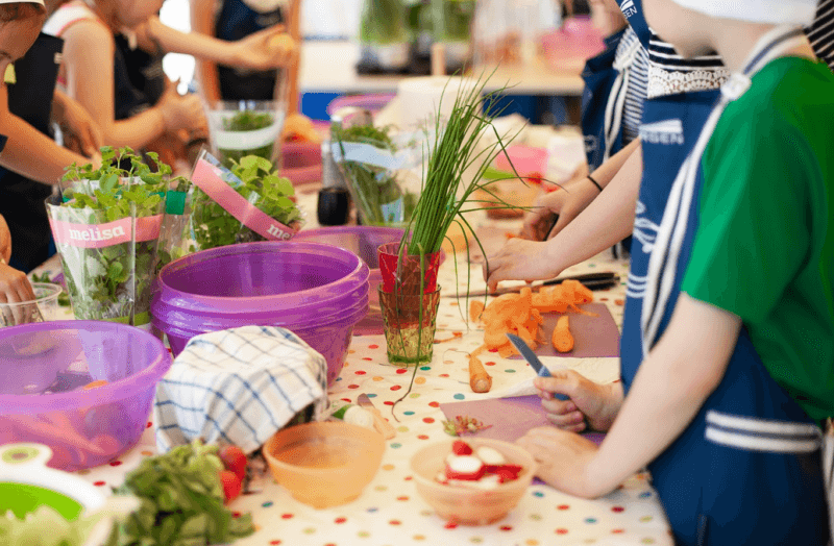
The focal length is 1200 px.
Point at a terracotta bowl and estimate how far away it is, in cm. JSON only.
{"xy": [468, 497], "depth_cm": 116.9}
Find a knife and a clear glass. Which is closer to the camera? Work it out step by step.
Knife: pixel (585, 279), depth: about 180.5 cm
Clear glass: pixel (410, 325), depth: about 151.3 cm
Depths: 151.3 < 180.5
Closer to the camera: clear glass
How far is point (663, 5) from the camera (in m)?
1.184
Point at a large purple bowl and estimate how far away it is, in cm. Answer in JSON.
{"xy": [266, 295], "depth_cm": 154.9}
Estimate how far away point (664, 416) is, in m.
1.182
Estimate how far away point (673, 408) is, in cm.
117.7
